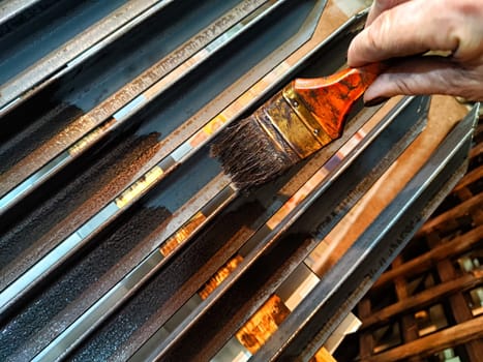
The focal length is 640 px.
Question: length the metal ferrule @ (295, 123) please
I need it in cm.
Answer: About 6.1 centimetres.

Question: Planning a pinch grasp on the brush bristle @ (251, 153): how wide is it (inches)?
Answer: About 2.6 inches.

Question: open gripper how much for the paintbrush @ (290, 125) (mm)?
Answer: About 62 millimetres.

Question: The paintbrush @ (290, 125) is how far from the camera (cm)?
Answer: About 57.6 centimetres.

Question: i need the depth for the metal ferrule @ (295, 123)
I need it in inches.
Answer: About 22.6 inches.

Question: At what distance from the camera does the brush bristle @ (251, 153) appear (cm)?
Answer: About 60.1 centimetres.

